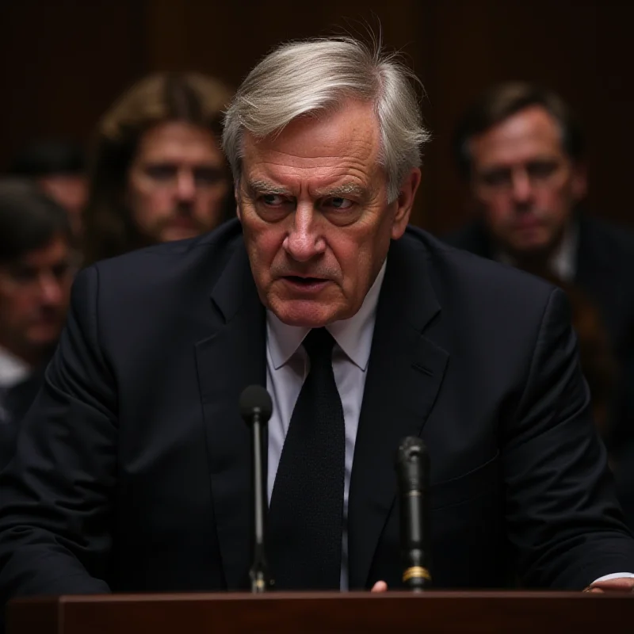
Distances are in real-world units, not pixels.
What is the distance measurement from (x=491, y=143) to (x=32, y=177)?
82.2 inches

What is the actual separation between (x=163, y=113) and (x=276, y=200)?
2.92 metres

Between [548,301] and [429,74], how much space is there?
6312 millimetres

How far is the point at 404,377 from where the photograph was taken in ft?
16.1

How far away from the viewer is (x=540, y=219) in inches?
332

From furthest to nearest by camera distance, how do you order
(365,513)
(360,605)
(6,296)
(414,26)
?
(414,26) > (6,296) > (365,513) > (360,605)

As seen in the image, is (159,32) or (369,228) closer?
(369,228)

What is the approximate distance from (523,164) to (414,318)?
3.51 m

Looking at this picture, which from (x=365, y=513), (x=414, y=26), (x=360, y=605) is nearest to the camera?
(x=360, y=605)

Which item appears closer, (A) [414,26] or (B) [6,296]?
(B) [6,296]

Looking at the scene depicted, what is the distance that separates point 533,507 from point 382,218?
1.99 ft

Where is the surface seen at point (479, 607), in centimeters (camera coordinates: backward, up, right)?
(-333, -38, 21)

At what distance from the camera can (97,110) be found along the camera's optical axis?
1166 centimetres

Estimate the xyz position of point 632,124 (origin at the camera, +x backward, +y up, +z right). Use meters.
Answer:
(-11.37, 0.85, 1.39)

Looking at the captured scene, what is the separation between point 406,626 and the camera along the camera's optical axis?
330cm

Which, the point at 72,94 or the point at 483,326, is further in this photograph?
the point at 72,94

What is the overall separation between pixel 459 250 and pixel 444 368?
1.74 ft

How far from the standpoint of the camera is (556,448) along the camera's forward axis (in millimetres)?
4781

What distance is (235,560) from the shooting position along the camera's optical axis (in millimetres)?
4602

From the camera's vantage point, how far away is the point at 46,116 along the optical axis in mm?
11656

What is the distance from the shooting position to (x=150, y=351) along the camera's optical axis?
4.86 m

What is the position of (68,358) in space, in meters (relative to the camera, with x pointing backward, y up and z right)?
(-4.80, -0.08, -0.46)

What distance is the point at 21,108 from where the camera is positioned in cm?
1162
